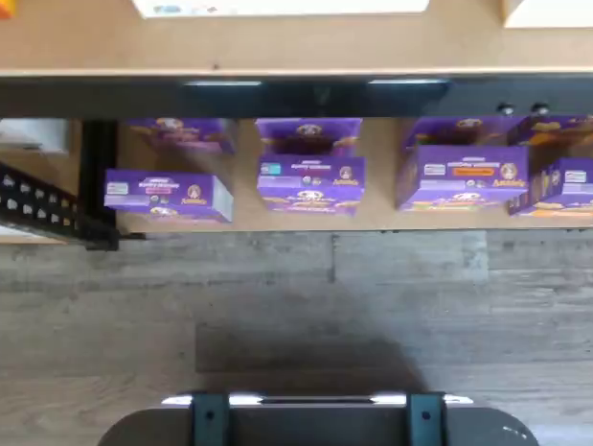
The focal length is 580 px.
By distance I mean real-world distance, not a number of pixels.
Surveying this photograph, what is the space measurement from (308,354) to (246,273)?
0.183 meters

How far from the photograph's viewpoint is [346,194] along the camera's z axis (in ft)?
2.602

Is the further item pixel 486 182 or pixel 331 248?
pixel 331 248

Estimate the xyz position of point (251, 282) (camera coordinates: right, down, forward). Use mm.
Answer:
(-82, 108, 1047)

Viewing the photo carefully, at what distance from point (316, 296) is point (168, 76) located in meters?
0.771

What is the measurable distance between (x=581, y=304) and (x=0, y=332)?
3.417 ft

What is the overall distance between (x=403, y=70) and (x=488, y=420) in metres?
0.499

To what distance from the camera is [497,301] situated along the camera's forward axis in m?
1.024

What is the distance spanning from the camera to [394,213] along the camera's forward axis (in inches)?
38.58

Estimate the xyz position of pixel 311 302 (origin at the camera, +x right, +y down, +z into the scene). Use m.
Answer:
(0.028, 0.144, 1.037)

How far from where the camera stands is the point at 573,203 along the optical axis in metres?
0.827

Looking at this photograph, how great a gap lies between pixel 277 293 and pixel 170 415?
0.399 meters

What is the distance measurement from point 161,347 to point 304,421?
0.448 metres

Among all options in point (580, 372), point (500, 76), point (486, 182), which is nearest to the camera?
point (500, 76)

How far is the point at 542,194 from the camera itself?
83.1cm

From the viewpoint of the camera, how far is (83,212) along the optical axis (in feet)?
2.944

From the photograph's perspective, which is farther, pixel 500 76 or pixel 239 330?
pixel 239 330

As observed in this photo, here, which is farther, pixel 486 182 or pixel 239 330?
pixel 239 330

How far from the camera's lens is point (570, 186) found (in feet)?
2.519

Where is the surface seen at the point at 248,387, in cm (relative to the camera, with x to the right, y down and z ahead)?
(-8.5, 29.1, 102.2)

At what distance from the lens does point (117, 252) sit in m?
1.066

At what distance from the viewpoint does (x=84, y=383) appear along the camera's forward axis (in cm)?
103.7

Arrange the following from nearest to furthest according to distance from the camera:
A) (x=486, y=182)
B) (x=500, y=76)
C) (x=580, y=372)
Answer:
(x=500, y=76) < (x=486, y=182) < (x=580, y=372)
